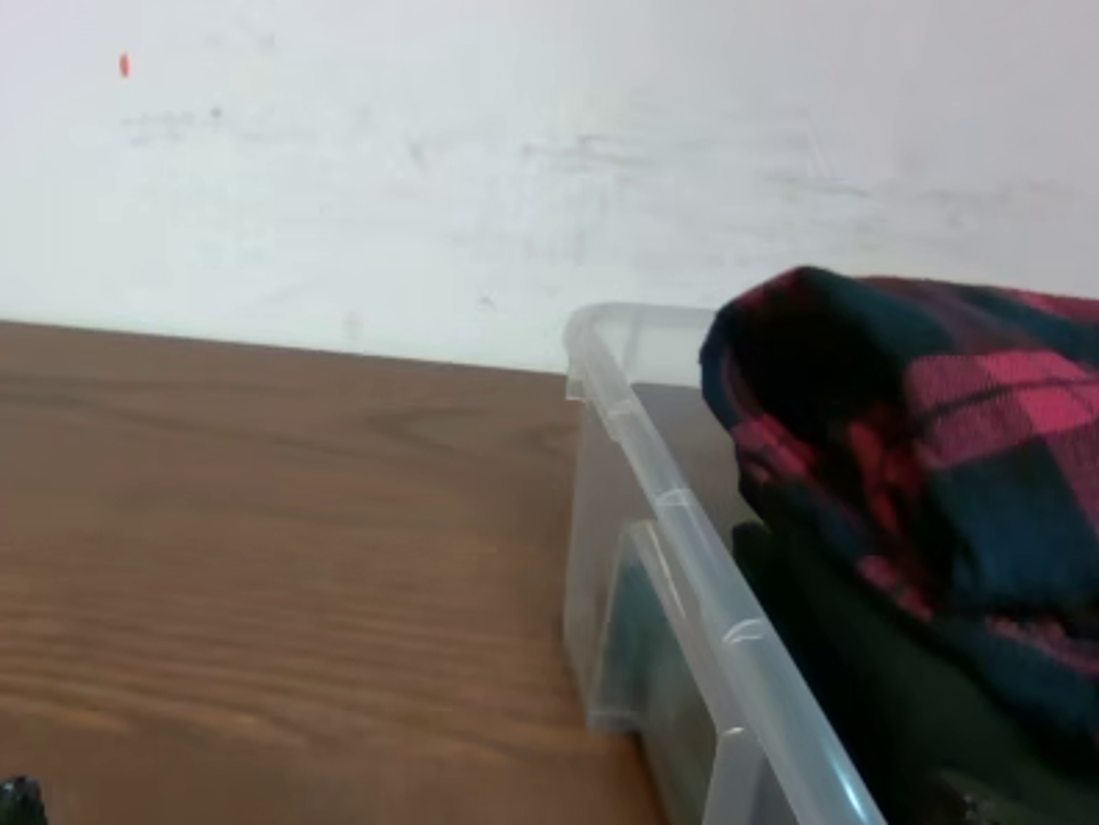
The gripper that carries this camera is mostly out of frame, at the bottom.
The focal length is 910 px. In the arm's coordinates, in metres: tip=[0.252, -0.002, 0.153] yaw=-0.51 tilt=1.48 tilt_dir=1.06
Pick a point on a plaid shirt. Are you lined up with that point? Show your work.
Plaid shirt: at (1008, 487)
Where the gripper would land if it went straight down: below the image
Gap right in the image ≈ 0.118 m
Gap up in the image ≈ 0.101 m
Image right, in the arm's axes = (cos(yaw), sin(yaw)) = (cos(-0.51), sin(-0.51)) = (0.873, -0.488)
Image up, in the arm's axes = (-sin(yaw), cos(yaw)) = (0.488, 0.873)
Move = gap right · image right + gap up · image up = 0.118 · (0.873, -0.488) + 0.101 · (0.488, 0.873) = (0.152, 0.031) m
New position = tip + move = (0.252, -0.002) + (0.152, 0.031) = (0.404, 0.029) m
Length of the move = √(0.152² + 0.031²) = 0.155 m
Lined up (within 0.02 m)? 0.155 ≥ 0.02, so no
